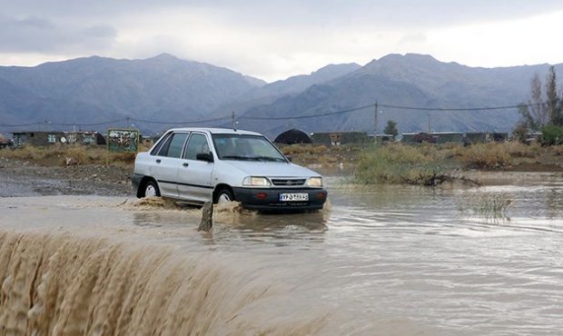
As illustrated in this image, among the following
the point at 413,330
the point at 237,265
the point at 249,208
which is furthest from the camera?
the point at 249,208

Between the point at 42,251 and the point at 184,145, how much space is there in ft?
13.6

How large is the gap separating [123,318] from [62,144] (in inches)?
2401

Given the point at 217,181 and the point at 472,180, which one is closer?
the point at 217,181

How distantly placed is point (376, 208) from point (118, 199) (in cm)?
615

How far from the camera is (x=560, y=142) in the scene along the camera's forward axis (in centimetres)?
4522

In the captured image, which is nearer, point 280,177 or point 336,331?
point 336,331

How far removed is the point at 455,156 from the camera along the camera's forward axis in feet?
134

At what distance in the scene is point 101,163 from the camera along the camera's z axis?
3588 centimetres

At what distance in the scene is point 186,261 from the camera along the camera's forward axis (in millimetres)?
7164

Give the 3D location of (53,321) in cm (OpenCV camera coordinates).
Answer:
(-260, 174, 860)

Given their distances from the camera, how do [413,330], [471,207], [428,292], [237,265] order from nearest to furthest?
[413,330]
[428,292]
[237,265]
[471,207]

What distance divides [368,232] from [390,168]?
1374 centimetres

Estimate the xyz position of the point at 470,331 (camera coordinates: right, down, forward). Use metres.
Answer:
(1.12, 0.97, 4.48)

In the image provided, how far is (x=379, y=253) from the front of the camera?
7758mm

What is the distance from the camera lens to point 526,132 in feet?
199

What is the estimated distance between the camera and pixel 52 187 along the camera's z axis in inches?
870

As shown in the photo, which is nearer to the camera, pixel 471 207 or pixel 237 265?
pixel 237 265

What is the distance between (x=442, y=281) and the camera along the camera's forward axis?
6.19 m

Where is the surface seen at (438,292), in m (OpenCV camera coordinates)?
(1.18, 0.94, 5.70)

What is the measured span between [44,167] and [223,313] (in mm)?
30938

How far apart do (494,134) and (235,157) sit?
7073cm

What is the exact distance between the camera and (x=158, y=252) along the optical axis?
7801mm
